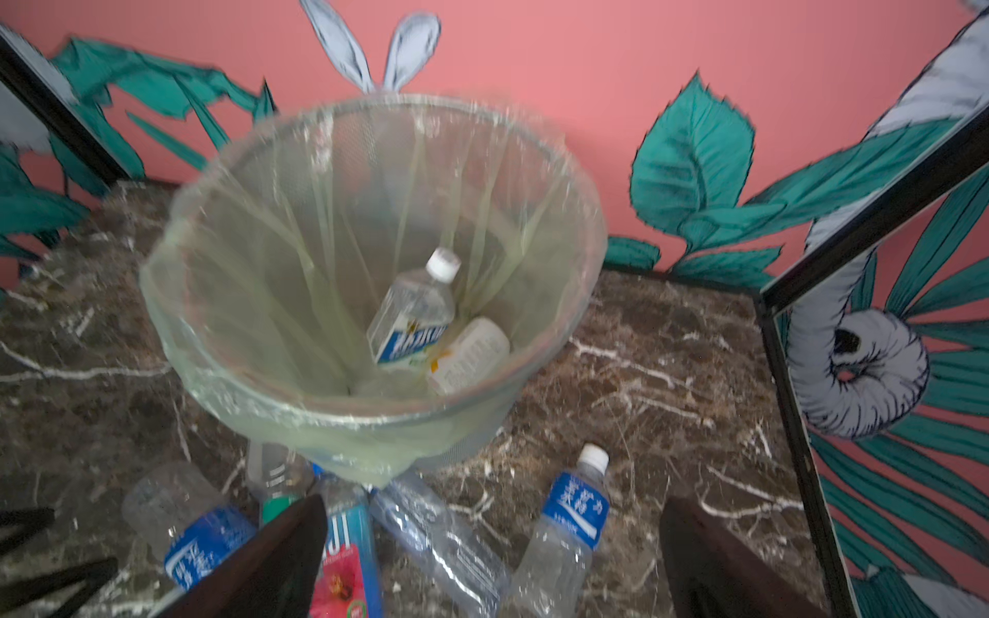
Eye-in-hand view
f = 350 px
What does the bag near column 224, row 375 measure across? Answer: approximately 0.253 metres
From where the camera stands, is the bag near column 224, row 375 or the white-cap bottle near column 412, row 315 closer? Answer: the bag
